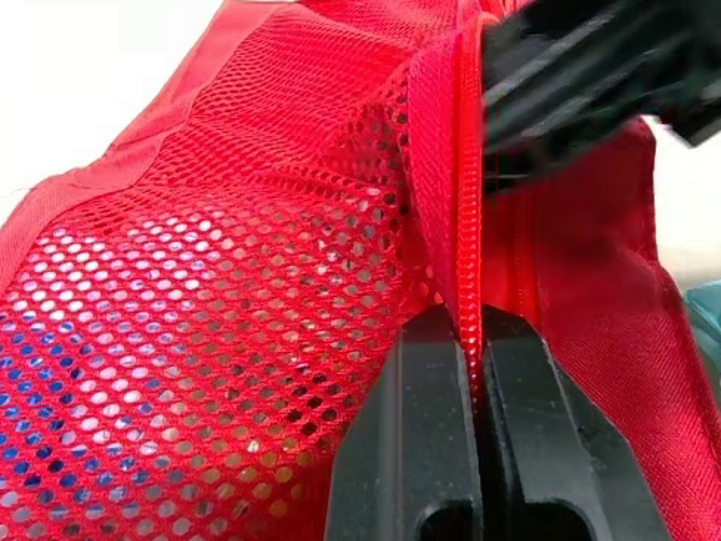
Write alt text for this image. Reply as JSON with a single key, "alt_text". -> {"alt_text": "Black gripper fingers pinching the zipper edge of a red mesh and fabric item"}
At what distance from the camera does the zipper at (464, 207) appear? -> 8.6 centimetres
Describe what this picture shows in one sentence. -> A close-up of a black gripper holding the zipped edge of a red fabric item with a mesh panel, against a pale background.
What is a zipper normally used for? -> It is used to open and close things such as bags, pouches and clothes.
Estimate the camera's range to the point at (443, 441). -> 6.0 centimetres
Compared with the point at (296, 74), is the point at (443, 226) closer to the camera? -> yes
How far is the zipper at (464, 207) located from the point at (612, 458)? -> 4.1 centimetres
